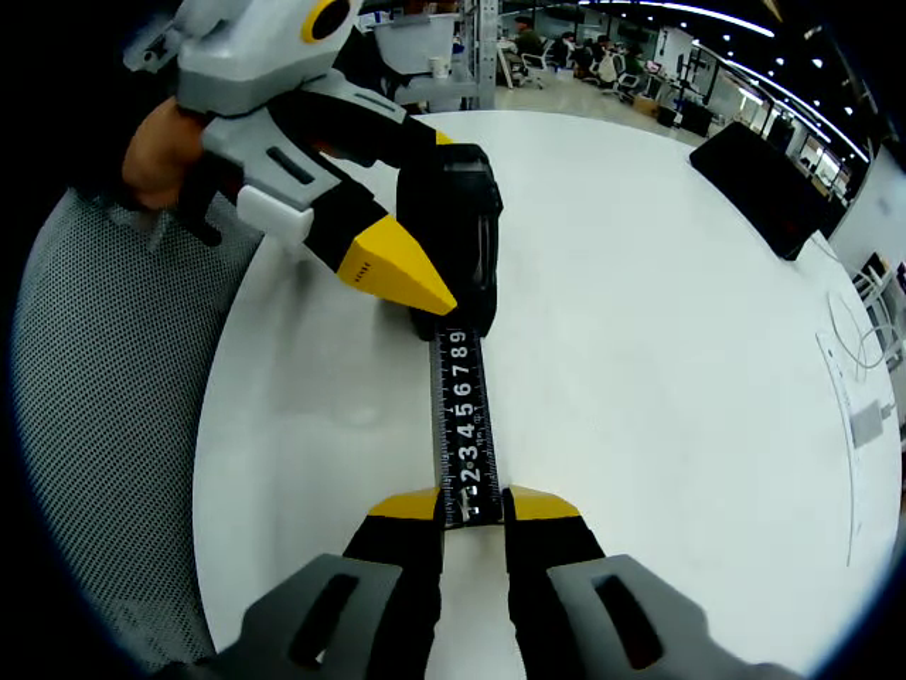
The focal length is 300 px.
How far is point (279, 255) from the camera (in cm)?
21.1
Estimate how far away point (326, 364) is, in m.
0.159
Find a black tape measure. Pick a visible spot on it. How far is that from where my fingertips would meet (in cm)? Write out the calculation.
Where the fingertips would meet: pixel (474, 485), depth ≈ 12.5 cm
Black tape measure: pixel (467, 463), depth ≈ 11.8 cm
Ahead = object depth − fingertip depth = 11.8 − 12.5 = -0.7 cm
Right of the fingertips ≈ -0.3 cm
Down from the fingertips ≈ -1.4 cm
Distance = √(ahead² + right² + down²) = √((-0.7)² + (-0.3)² + (-1.4)²) = 1.6 cm
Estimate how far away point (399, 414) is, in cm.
14.5
